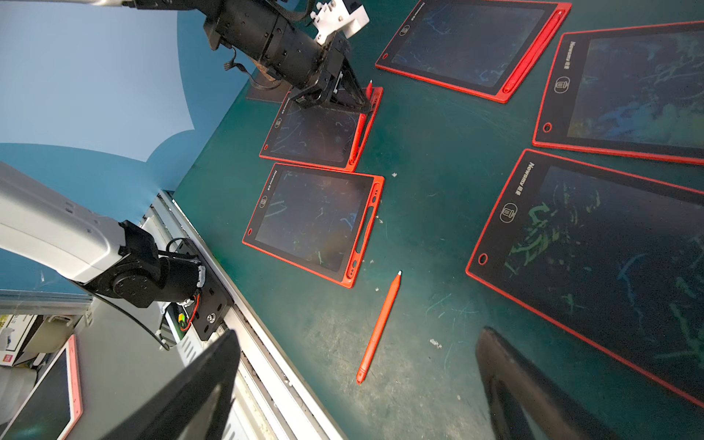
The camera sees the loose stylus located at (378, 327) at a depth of 0.278 meters.
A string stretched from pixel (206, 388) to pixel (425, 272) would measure 0.239 meters.
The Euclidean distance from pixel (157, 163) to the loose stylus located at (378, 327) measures 0.622 meters.
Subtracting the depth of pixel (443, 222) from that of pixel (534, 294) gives -0.061 meters.
